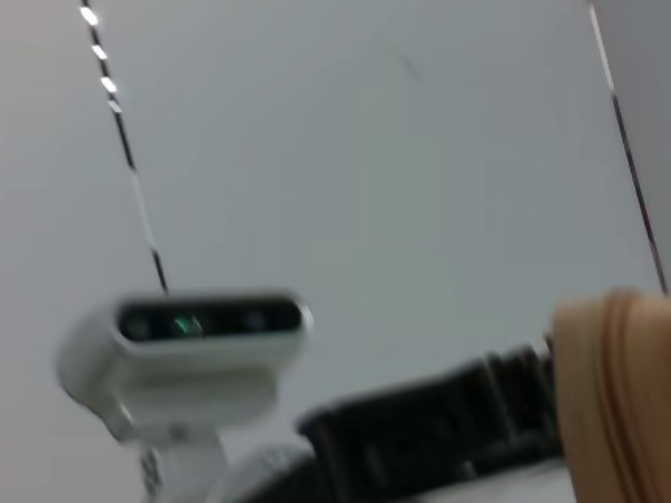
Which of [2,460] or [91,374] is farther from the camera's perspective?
[2,460]

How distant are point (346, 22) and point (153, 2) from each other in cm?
15.7

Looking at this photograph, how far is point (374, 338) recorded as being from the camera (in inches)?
30.85

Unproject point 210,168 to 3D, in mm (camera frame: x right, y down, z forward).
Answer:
(-100, -66, 756)

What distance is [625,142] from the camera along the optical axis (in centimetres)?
84.2

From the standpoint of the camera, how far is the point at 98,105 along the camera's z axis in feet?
2.42

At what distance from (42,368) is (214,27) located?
29.7cm

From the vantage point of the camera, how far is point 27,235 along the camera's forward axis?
2.382ft

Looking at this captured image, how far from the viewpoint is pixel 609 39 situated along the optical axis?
2.740 ft

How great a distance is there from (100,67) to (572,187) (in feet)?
1.35

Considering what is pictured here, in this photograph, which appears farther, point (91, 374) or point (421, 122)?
point (421, 122)

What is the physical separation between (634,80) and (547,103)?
7.7 centimetres

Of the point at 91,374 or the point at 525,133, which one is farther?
the point at 525,133

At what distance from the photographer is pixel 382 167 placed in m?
0.79

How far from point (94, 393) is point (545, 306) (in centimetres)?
56.8

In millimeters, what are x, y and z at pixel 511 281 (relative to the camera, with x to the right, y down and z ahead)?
(152, 26, 813)

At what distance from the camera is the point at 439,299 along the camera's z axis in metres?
0.80

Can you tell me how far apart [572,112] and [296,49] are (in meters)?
0.25

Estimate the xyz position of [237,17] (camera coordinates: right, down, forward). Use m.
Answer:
(-0.080, -0.190, 0.762)

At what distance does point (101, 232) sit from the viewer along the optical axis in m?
0.74

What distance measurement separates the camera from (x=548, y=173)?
2.700 feet
